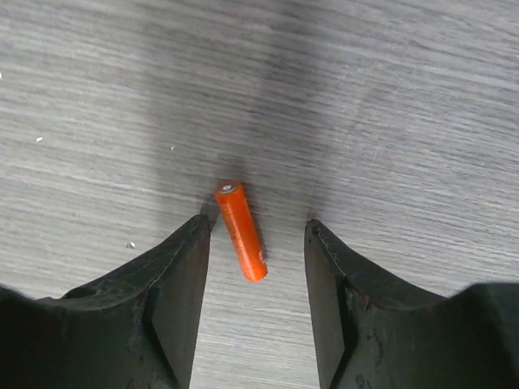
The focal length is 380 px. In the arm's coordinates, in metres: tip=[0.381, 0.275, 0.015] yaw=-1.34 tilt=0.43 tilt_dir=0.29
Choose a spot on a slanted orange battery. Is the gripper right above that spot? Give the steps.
Slanted orange battery: at (229, 191)
Where the gripper would land: (255, 224)
Error right in the image ≈ -0.008 m
Error up in the image ≈ 0.017 m
Image right, in the arm's axes = (cos(yaw), sin(yaw)) = (cos(-1.34), sin(-1.34)) = (0.229, -0.973)
Image up, in the arm's axes = (-sin(yaw), cos(yaw)) = (0.973, 0.229)
Move = error right * image right + error up * image up = -0.008 * (0.229, -0.973) + 0.017 * (0.973, 0.229) = (0.015, 0.012) m
Target = tip + move = (0.381, 0.275) + (0.015, 0.012) = (0.396, 0.287) m
Length of the move = sqrt(0.015^2 + 0.012^2) = 0.019 m
Lined up (within 0.02 m)? 0.019 < 0.02, so yes
